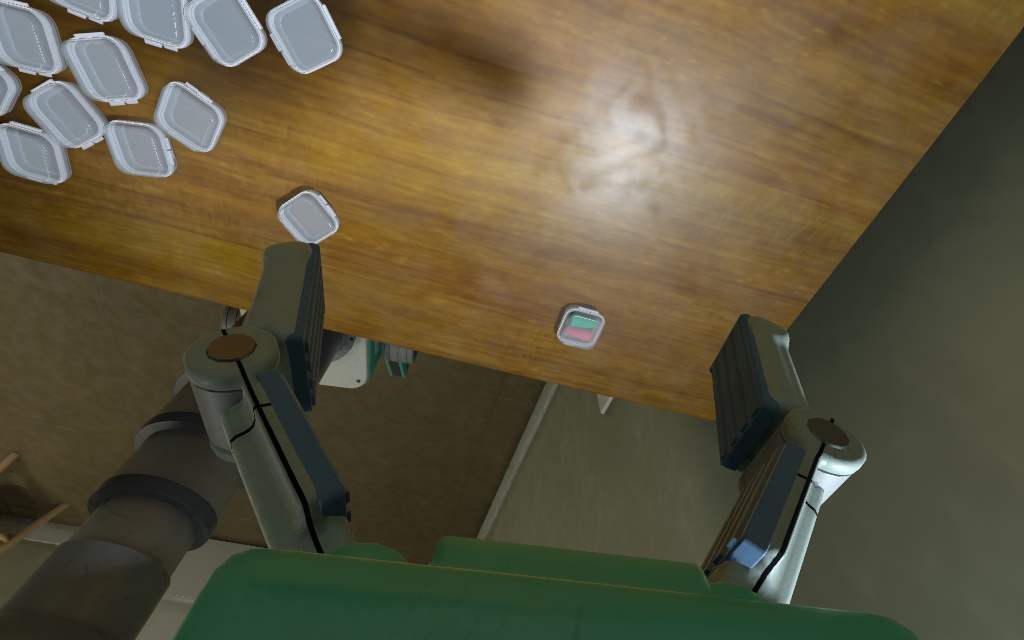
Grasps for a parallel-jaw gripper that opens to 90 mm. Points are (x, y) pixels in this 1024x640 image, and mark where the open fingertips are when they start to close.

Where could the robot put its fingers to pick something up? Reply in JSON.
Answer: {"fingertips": [[554, 315], [604, 328]]}

